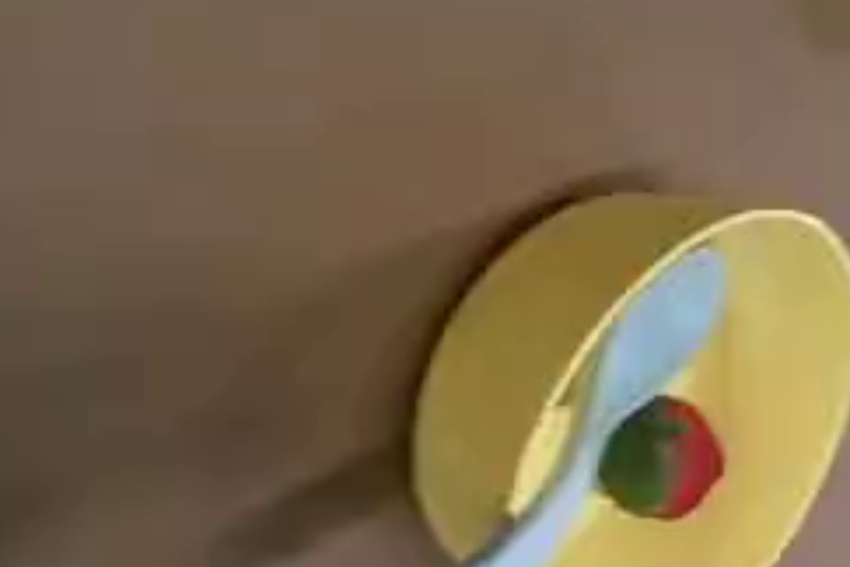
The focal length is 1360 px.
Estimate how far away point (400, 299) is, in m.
0.283
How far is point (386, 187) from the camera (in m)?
0.267
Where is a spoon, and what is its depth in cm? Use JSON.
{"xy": [673, 316], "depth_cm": 32.6}
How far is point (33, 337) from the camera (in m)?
0.225
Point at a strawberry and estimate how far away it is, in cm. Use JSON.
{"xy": [662, 456], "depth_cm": 33.2}
